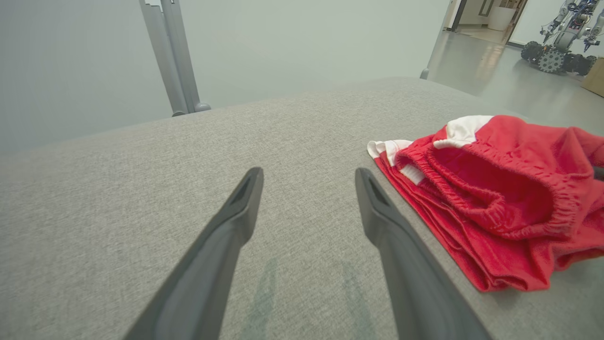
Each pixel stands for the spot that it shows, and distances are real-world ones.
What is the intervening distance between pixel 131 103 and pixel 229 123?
38.2 centimetres

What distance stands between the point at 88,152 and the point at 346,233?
0.262 metres

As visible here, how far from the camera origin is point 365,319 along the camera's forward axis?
124 mm

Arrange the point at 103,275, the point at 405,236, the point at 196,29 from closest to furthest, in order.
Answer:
the point at 405,236 → the point at 103,275 → the point at 196,29

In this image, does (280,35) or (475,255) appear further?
(280,35)

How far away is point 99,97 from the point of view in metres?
0.474

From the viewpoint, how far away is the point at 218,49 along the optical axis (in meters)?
0.557

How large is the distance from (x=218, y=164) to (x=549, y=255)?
25.2 cm

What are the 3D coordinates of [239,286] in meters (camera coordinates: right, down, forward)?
(-0.035, 0.071, 0.131)

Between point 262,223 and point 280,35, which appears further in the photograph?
point 280,35

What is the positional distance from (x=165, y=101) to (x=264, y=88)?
0.262m

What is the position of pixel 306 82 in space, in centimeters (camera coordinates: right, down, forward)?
(1.6, -26.0, 73.9)

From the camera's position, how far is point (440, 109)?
14.29 inches

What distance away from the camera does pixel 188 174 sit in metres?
0.201

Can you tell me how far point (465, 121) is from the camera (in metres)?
0.213

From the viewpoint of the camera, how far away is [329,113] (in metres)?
0.321

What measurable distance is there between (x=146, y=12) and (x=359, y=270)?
586mm

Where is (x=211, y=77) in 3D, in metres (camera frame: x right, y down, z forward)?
(-0.230, -0.221, 0.587)

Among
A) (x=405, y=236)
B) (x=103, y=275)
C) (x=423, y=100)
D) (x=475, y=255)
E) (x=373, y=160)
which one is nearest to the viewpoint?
(x=405, y=236)

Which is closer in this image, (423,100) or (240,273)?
(240,273)

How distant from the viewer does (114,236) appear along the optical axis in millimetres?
149

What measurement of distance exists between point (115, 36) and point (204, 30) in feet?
0.575

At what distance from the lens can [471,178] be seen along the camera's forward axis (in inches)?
7.03
